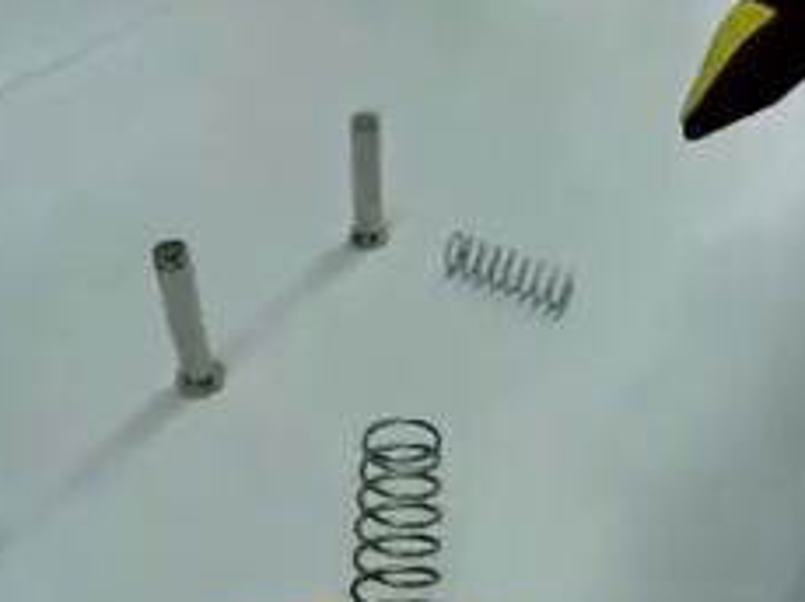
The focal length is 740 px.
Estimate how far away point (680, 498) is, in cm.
21.6
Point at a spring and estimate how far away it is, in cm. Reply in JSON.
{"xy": [481, 264], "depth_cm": 30.2}
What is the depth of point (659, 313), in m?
0.282
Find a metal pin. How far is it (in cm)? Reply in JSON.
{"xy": [201, 376], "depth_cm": 24.6}
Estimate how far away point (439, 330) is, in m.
0.275
